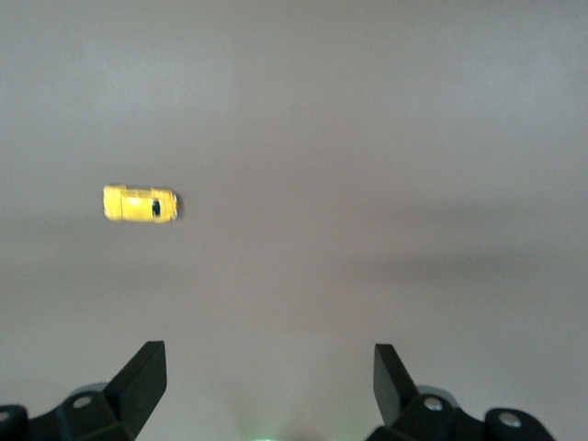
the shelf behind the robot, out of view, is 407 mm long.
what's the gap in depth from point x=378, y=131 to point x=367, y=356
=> ~8.9 centimetres.
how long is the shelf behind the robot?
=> the shelf is 407 mm long.
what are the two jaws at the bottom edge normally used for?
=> they're used for gripping and picking things up.
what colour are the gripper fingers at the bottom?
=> black
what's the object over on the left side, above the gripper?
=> a toy car
